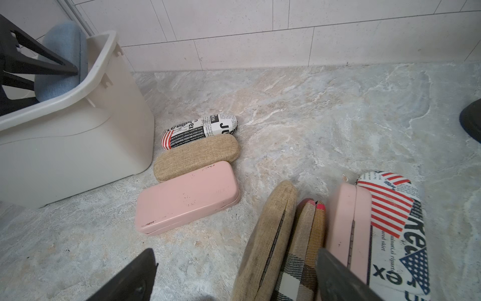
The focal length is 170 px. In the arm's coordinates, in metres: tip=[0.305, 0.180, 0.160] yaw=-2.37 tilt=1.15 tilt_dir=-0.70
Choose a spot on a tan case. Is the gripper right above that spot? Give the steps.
Tan case: pixel (268, 234)
Going straight down, the gripper lands at: (253, 277)
Gap right in the picture ~ 0.019 m
Gap up in the picture ~ 0.036 m
Picture right, in the arm's axes = (cos(yaw), sin(yaw)) = (cos(-2.37), sin(-2.37)) = (-0.717, -0.697)
Picture up, in the arm's axes = (-sin(yaw), cos(yaw)) = (0.697, -0.717)
Move = gap right * picture right + gap up * picture up = 0.019 * (-0.717, -0.697) + 0.036 * (0.697, -0.717) = (0.011, -0.039) m
Goal = tip + move = (0.305, 0.180) + (0.011, -0.039) = (0.316, 0.141) m
Length of the move = sqrt(0.011**2 + (-0.039)**2) = 0.041 m
Lined up (within 0.02 m)? 0.041 >= 0.02, so no
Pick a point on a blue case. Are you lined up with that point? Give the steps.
Blue case: pixel (62, 49)
Going straight down, the gripper lands at: (253, 277)
Gap right in the picture ~ -0.242 m
Gap up in the picture ~ 0.247 m
Picture right, in the arm's axes = (cos(yaw), sin(yaw)) = (cos(-2.37), sin(-2.37)) = (-0.717, -0.697)
Picture up, in the arm's axes = (-sin(yaw), cos(yaw)) = (0.697, -0.717)
Move = gap right * picture right + gap up * picture up = -0.242 * (-0.717, -0.697) + 0.247 * (0.697, -0.717) = (0.346, -0.008) m
Goal = tip + move = (0.305, 0.180) + (0.346, -0.008) = (0.651, 0.172) m
Length of the move = sqrt(0.346**2 + (-0.008)**2) = 0.346 m
Lined up (within 0.02 m)? 0.346 >= 0.02, so no
